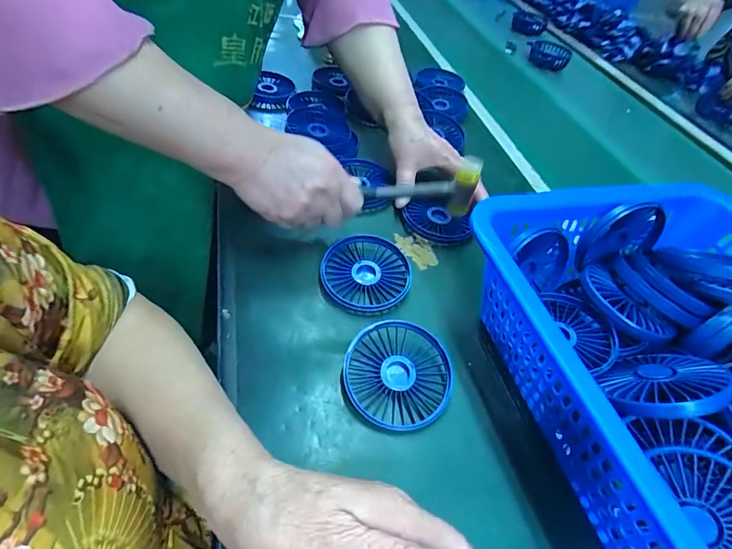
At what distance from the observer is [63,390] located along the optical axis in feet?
0.65

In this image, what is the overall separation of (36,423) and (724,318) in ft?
1.52

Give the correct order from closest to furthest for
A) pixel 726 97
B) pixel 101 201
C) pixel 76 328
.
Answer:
1. pixel 76 328
2. pixel 101 201
3. pixel 726 97

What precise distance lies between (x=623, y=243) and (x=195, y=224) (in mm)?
480

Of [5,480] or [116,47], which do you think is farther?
[116,47]

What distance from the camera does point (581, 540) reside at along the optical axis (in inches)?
11.42

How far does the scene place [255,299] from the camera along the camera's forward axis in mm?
391

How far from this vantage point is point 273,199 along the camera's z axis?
0.37m

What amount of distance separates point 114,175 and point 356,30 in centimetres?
34.0

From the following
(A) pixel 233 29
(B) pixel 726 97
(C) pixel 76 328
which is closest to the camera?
(C) pixel 76 328

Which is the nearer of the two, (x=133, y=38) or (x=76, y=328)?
(x=76, y=328)

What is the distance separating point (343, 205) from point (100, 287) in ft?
0.69

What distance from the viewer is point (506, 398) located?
353mm

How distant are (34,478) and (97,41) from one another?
261 mm

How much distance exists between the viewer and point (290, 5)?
2.436ft

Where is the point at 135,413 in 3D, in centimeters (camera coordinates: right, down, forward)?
(-13.6, 8.2, 24.2)

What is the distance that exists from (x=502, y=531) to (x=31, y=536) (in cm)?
26.9

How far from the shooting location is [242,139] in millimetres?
342

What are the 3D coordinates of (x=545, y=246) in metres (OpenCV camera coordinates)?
(0.167, -0.026, 0.382)

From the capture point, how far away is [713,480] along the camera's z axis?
0.26 m

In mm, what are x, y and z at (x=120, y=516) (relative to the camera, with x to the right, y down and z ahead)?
(-119, 117, 198)

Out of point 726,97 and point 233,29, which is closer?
point 233,29

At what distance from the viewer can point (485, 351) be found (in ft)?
1.27
